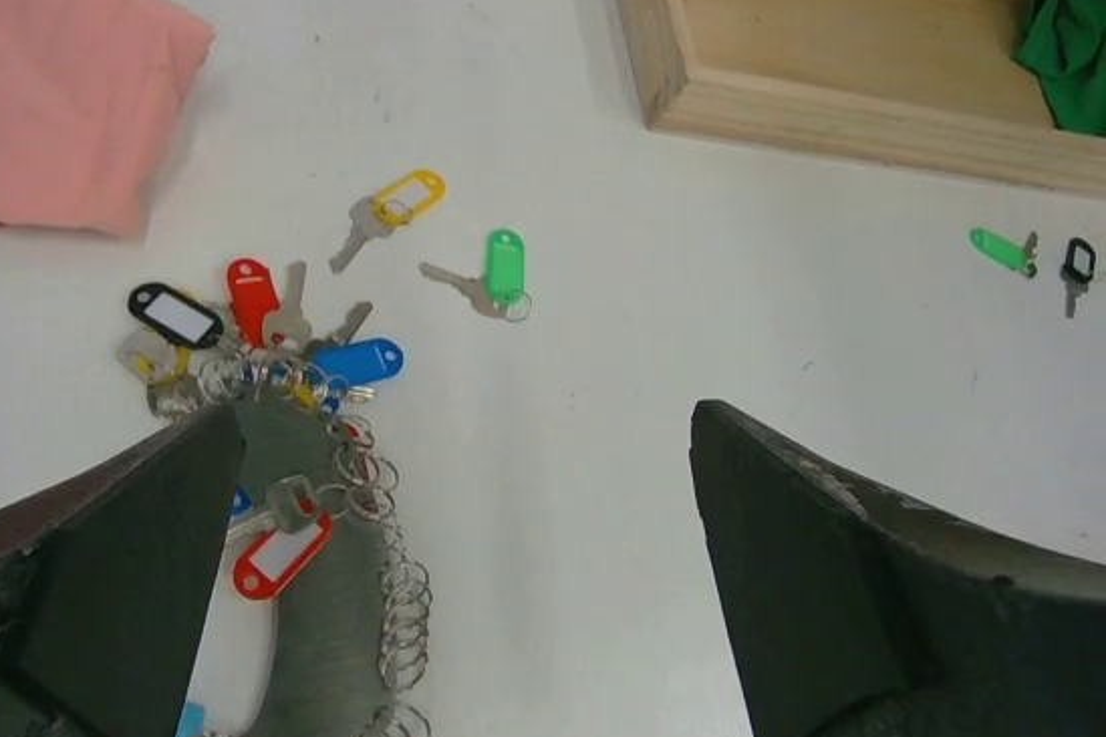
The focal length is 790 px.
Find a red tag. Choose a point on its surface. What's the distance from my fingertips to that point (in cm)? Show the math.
Where the fingertips would meet: at (461, 416), depth ≈ 14.9 cm
Red tag: at (274, 556), depth ≈ 32.9 cm
Ahead = object depth − fingertip depth = 32.9 − 14.9 = 18.0 cm
Right of the fingertips ≈ -8.1 cm
Down from the fingertips ≈ 8.3 cm
Distance = √(ahead² + right² + down²) = √(18.0² + (-8.1)² + 8.3²) = 21.4 cm
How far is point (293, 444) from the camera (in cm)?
35.4
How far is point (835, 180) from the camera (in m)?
0.563
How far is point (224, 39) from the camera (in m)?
0.450
